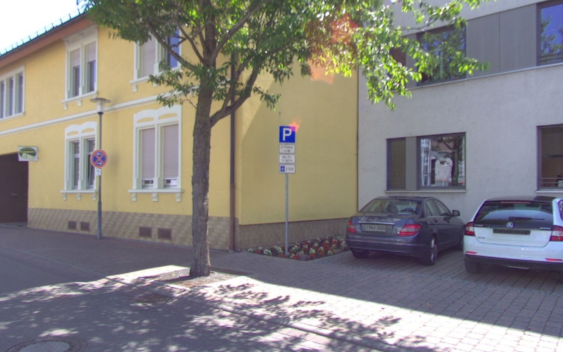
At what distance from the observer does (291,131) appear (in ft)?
33.4

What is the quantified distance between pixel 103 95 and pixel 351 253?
31.8ft

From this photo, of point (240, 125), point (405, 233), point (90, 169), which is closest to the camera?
point (405, 233)

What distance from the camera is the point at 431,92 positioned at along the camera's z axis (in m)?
13.4

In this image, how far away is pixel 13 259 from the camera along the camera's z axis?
9.13 metres

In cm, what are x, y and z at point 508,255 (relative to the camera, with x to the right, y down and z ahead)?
(379, 130, 717)

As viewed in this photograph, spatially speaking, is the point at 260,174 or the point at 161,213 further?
the point at 161,213

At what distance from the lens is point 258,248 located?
10.2 meters

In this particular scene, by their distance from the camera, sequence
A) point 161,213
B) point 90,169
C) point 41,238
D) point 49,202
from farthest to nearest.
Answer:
1. point 49,202
2. point 90,169
3. point 41,238
4. point 161,213

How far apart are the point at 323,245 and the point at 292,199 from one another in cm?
151

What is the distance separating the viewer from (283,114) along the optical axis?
11571mm

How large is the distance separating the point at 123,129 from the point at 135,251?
15.6 feet

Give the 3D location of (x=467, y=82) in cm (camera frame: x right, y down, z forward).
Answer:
(549, -267, 1275)

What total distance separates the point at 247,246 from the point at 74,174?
8943 millimetres

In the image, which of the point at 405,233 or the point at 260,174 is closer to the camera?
the point at 405,233

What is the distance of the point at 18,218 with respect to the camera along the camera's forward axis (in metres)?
20.9

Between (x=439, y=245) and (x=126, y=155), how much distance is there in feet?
30.9

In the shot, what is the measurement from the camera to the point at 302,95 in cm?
1227

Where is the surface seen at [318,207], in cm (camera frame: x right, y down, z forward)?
(111, 93, 1278)

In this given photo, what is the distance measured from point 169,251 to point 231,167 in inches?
98.8

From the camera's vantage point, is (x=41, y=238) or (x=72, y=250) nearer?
(x=72, y=250)

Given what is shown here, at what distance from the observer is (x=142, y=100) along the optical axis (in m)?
12.5

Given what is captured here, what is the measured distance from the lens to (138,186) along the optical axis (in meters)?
12.8
